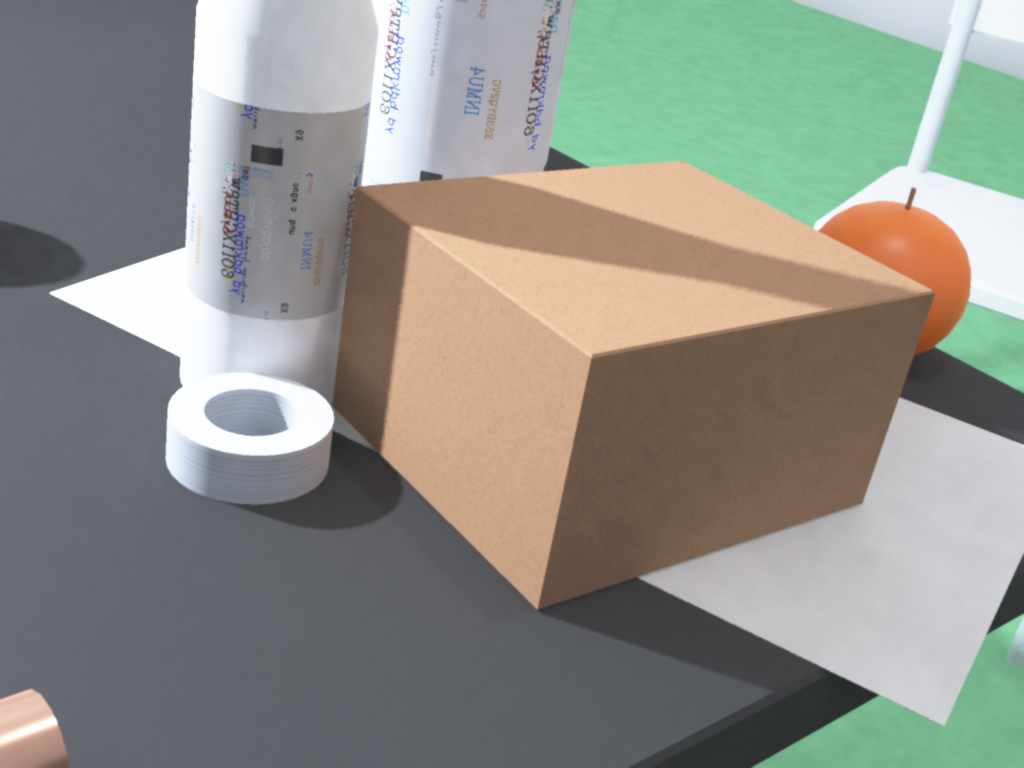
<question>What depth would a depth sensor at the camera report for the box @ (616, 365)?
1. 137.5 cm
2. 18.1 cm
3. 69.9 cm
4. 35.6 cm</question>
<answer>4</answer>
<question>From where this photo was taken, how far away is point (389, 174)?
1. 77.5 cm
2. 54.7 cm</question>
<answer>2</answer>
<question>How far back from the lens is point (821, 248)?
1. 15.9 cm
2. 45.6 cm
3. 27.0 cm</question>
<answer>2</answer>
